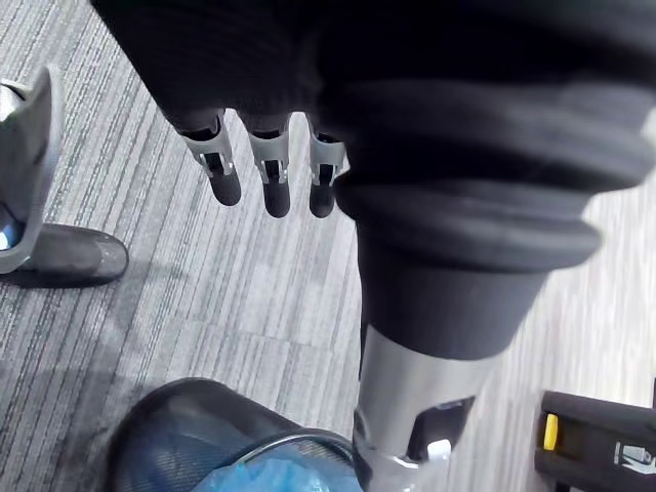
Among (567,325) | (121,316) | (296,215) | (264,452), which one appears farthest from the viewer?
(567,325)

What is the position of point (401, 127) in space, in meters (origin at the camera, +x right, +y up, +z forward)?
(0.011, 0.021, 0.051)

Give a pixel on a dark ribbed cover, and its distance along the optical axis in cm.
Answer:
[472,235], 5.4 cm

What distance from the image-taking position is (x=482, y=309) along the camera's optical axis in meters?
0.062

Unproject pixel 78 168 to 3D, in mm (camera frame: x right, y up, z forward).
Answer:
(-296, 99, 355)

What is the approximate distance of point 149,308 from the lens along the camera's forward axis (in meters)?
0.397

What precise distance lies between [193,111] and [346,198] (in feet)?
0.163

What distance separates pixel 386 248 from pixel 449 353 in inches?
1.06

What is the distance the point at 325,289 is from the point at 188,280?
225 mm

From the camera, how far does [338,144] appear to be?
0.391 feet

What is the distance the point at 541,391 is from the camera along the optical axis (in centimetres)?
116.2

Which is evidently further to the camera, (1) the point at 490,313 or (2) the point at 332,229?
(2) the point at 332,229

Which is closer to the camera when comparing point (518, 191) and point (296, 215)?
point (518, 191)

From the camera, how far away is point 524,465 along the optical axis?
3.670 ft

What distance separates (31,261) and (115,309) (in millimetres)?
98

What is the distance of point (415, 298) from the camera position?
6.3cm

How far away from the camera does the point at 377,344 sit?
7.4 centimetres

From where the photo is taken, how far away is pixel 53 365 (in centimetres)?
34.3
